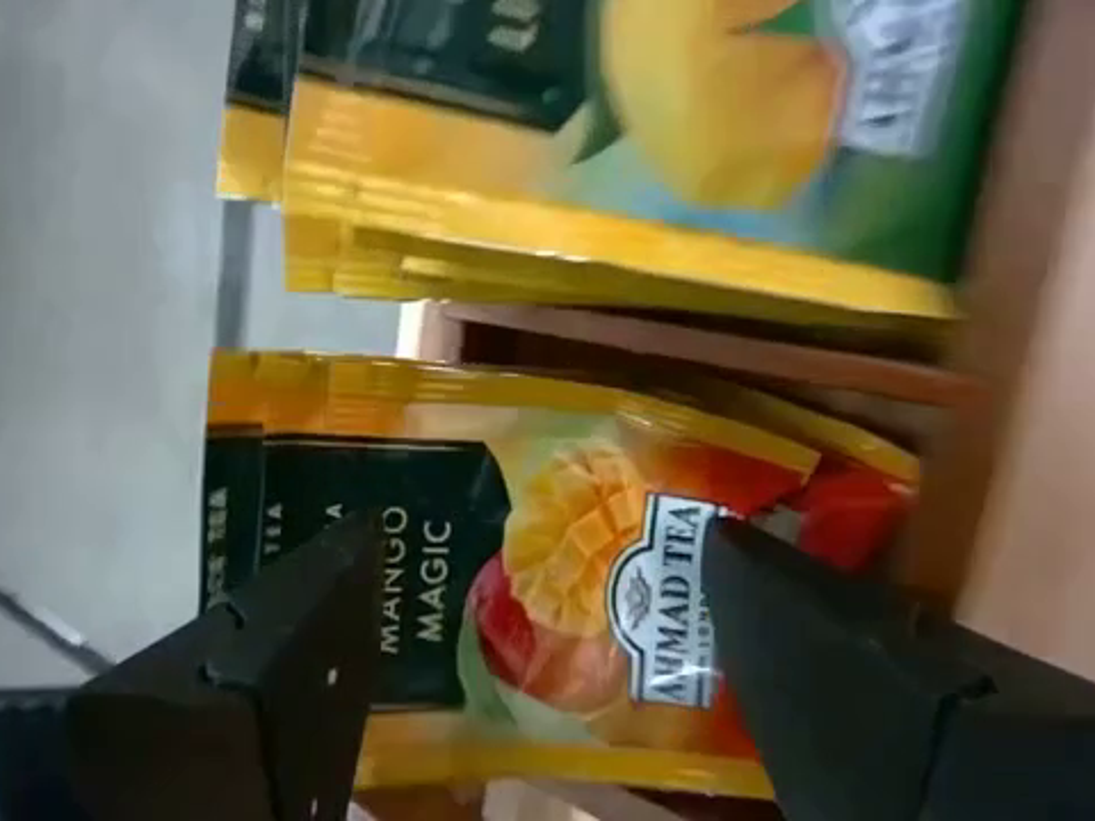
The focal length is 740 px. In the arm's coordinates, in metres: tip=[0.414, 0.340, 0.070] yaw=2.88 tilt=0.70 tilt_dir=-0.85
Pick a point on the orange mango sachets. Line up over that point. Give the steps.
Orange mango sachets: at (434, 559)
Spot straight below the gripper: (556, 546)
Gap right in the image ≈ -0.012 m
Gap up in the image ≈ -0.001 m
Image right, in the arm's axes = (cos(yaw), sin(yaw)) = (cos(2.88), sin(2.88)) = (-0.966, 0.259)
Image up, in the arm's axes = (-sin(yaw), cos(yaw)) = (-0.259, -0.966)
Move = gap right × image right + gap up × image up = -0.012 × (-0.966, 0.259) + (-0.001) × (-0.259, -0.966) = (0.012, -0.002) m
Goal = tip + move = (0.414, 0.340) + (0.012, -0.002) = (0.426, 0.338) m
Length of the move = √(0.012² + (-0.002)²) = 0.012 m
Already lined up (within 0.02 m)? 0.012 < 0.02, so yes
